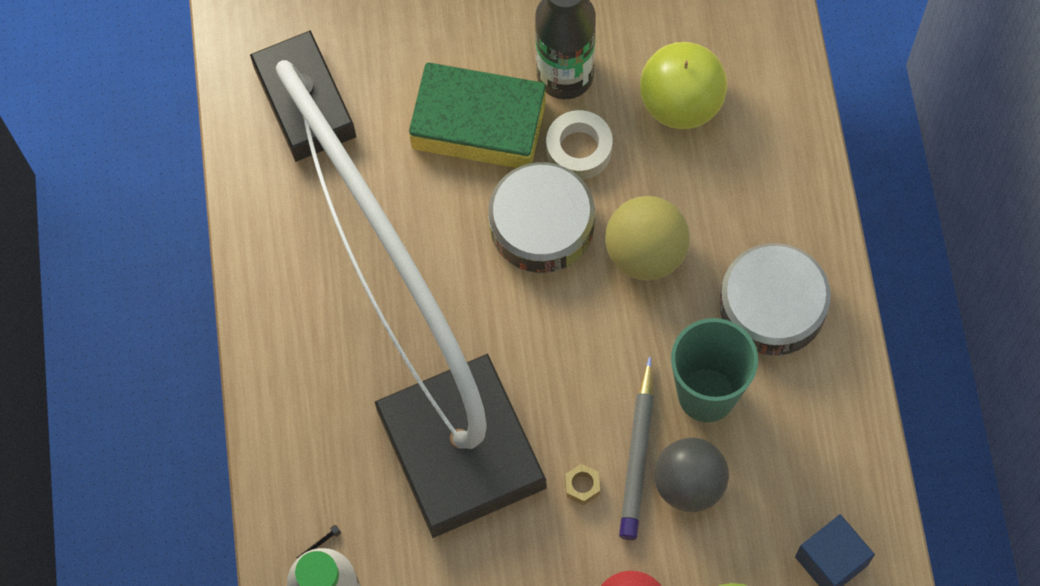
the block at (834, 554) depth (from camera) (feet):
5.1
measured depth of the spot at (706, 480) (feet):
5.1
depth at the can at (776, 297) (feet):
5.3
the nut at (587, 474) depth estimate (feet):
5.2
distance between the spot at (842, 570) and the nut at (587, 474) (feet):
0.7
the spot at (339, 168) range from camera (feet):
5.1
